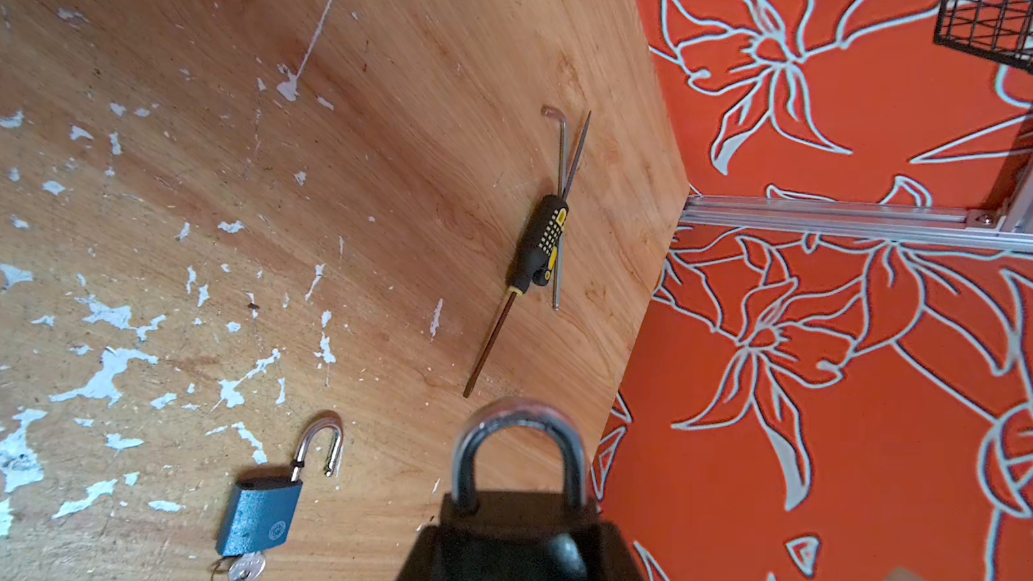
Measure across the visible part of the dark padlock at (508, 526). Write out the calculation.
Physical span ≈ 2.8 cm
Edges: (441, 525), (585, 528)
Span in the image = √((585 - 441)² + (528 - 525)²) = 144 px
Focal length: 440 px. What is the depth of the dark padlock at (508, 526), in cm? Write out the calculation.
Depth = focal length · physical span / span in the image = 440 · 2.8 / 144 = 8.6 cm
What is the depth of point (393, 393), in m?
0.33
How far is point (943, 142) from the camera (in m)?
0.52
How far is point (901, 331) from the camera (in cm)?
57.6
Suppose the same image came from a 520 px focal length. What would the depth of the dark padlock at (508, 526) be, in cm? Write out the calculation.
Depth = focal length · physical span / span in the image = 520 · 2.8 / 144 = 10.1 cm
